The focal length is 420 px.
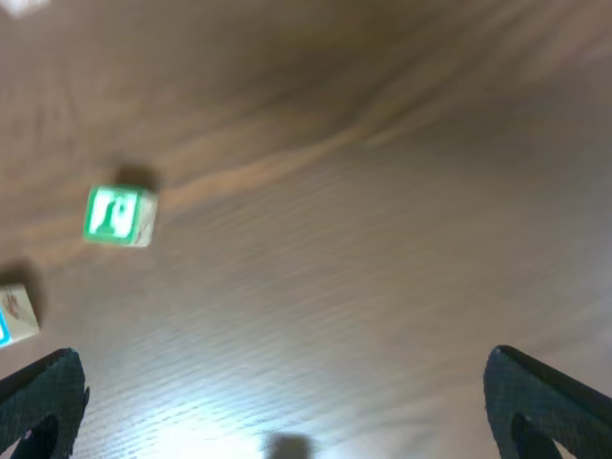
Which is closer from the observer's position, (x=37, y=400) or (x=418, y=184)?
(x=37, y=400)

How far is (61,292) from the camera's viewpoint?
25.4 cm

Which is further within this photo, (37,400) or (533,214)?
(533,214)

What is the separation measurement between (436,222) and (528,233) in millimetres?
61

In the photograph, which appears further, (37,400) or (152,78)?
(152,78)

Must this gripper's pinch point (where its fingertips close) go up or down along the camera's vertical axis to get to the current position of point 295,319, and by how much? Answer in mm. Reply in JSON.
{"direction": "down", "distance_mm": 23}

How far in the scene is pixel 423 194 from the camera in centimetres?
27.5

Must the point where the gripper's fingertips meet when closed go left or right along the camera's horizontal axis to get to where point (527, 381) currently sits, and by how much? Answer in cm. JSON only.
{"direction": "right", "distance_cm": 4.7}

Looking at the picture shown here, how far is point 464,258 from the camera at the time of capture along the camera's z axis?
27.5 centimetres

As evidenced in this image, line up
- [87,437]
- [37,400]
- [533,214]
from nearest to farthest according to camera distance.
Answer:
[37,400]
[87,437]
[533,214]

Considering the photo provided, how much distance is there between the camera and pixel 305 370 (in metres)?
0.263

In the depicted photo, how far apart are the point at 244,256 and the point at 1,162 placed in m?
0.171

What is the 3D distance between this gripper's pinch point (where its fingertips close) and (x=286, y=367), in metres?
0.176

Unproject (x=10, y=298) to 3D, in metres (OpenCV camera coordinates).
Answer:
(-0.177, 0.042, 0.235)

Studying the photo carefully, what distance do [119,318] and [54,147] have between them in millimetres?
120

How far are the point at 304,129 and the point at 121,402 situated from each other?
21.0 centimetres

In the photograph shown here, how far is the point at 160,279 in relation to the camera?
0.259 metres

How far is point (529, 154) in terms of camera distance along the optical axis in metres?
0.282

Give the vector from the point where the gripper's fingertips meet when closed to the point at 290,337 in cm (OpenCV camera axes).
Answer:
(-0.4, 3.4, 16.9)

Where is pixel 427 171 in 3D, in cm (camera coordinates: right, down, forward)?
(7.9, -3.8, 27.6)

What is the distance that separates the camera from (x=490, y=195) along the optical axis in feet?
0.913

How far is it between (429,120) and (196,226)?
6.59 inches

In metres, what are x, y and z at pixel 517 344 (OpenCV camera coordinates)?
(0.135, 0.074, 0.274)

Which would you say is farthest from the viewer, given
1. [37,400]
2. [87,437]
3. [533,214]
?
[533,214]

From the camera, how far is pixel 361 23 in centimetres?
27.9

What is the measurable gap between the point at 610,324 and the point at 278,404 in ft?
0.723

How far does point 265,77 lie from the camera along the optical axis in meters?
0.272
